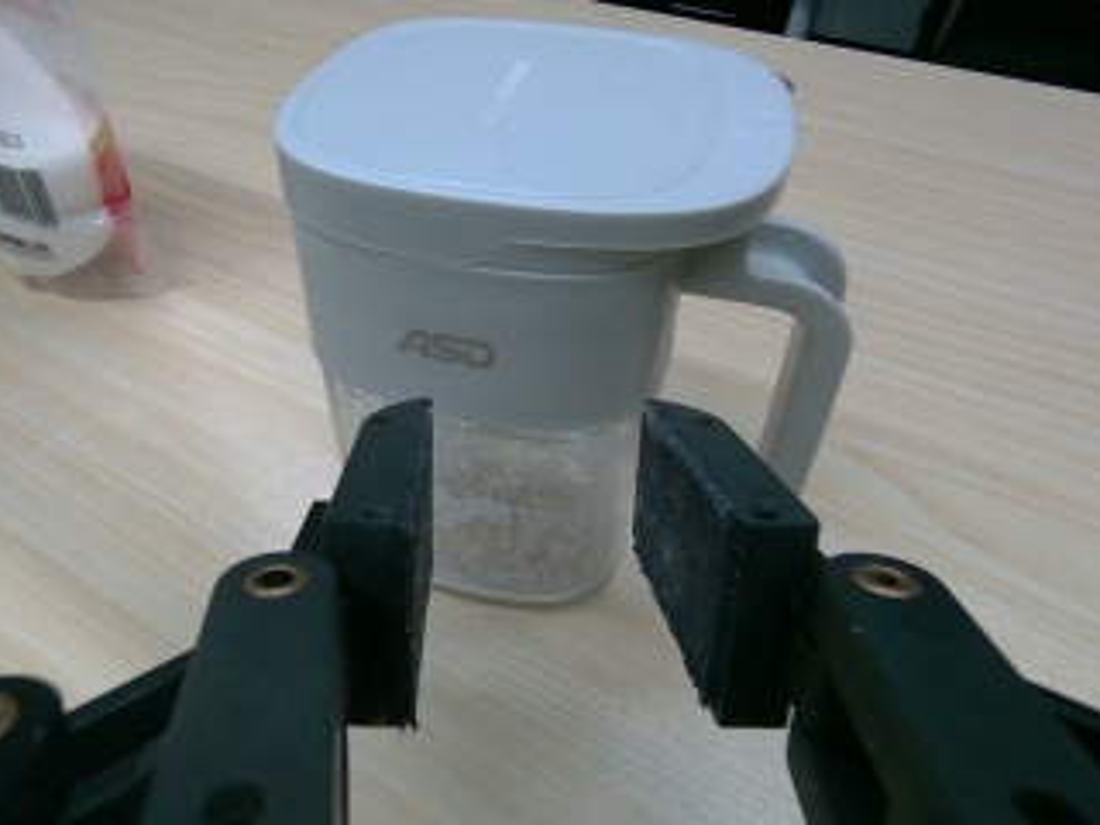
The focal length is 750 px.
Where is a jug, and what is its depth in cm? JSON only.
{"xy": [544, 259], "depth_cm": 11.7}
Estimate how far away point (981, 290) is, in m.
0.282
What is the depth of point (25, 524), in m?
0.207
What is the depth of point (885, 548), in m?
0.202
